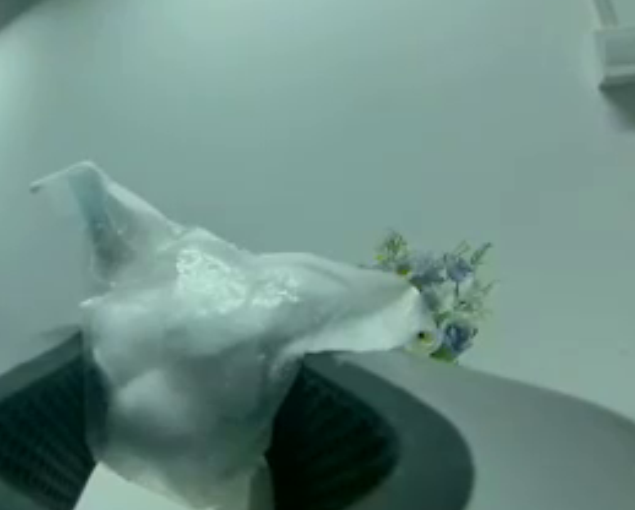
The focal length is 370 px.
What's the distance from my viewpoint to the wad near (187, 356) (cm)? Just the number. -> 8.5
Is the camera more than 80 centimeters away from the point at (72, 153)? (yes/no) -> yes
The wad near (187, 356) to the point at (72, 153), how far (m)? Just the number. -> 1.297
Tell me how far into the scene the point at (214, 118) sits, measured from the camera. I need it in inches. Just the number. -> 32.5
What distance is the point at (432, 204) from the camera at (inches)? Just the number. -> 26.7
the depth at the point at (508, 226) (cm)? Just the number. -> 63.9
